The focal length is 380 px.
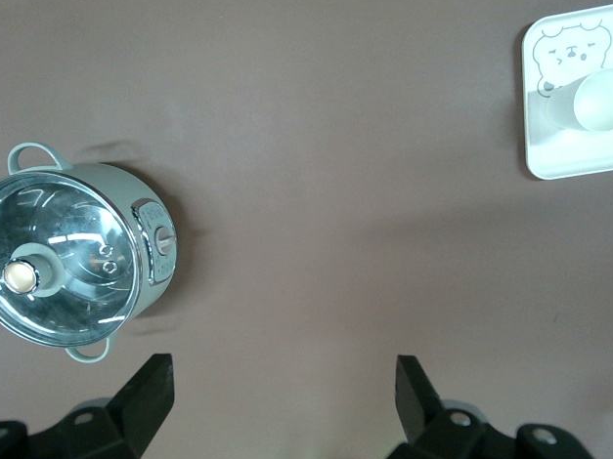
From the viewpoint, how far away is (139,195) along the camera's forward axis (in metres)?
0.532

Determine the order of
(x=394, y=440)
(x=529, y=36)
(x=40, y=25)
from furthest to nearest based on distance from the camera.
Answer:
(x=394, y=440)
(x=40, y=25)
(x=529, y=36)

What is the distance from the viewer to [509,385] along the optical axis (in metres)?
0.633

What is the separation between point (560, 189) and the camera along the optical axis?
0.564 meters

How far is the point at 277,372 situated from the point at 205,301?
0.176 metres

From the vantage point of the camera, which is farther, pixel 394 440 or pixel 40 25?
pixel 394 440

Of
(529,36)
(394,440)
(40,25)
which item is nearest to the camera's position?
(529,36)

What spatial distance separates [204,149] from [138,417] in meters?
0.508

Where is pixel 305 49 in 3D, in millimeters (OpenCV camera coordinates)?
(-2, -260, 546)

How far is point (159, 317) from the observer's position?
2.130 ft

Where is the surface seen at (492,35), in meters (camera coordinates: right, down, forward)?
(0.260, -0.272, 0.527)

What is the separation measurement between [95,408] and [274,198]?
49.0 cm

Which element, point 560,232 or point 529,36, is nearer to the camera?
point 529,36

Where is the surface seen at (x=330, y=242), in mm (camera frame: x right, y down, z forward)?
(39, 21, 602)

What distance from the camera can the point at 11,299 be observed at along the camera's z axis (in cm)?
52.1

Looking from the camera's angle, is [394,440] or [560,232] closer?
[560,232]

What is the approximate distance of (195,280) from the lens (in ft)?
2.069

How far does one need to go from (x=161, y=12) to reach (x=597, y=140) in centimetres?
65.7

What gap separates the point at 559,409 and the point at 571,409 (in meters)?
0.019

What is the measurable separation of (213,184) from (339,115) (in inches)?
8.67

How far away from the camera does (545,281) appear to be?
594 mm

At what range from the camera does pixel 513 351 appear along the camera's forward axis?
0.621 meters

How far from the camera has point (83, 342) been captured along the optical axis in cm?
51.5
